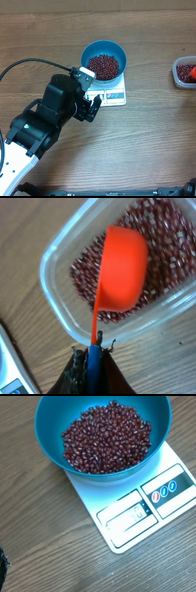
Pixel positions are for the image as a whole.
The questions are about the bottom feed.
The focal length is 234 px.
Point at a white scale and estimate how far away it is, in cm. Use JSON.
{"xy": [139, 511], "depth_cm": 32.1}
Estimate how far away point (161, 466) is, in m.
0.340
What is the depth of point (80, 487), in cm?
33.5
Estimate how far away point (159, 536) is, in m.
0.324
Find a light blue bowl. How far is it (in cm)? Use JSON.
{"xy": [103, 417], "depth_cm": 34.2}
